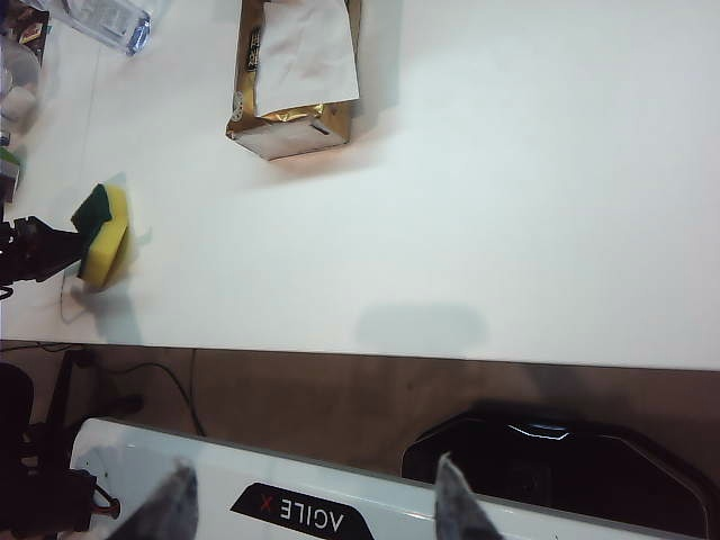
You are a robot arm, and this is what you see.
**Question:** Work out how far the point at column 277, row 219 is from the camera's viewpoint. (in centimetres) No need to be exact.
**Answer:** about 47 centimetres

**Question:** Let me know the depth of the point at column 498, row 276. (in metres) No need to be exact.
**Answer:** about 0.34 metres

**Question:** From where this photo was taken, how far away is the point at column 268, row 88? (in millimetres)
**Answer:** about 411 millimetres

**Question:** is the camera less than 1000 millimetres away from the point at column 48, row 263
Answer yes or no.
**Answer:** yes

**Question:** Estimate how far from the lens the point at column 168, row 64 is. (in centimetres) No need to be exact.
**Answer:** about 62 centimetres

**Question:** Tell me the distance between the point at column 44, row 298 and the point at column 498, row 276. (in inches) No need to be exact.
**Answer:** about 25 inches

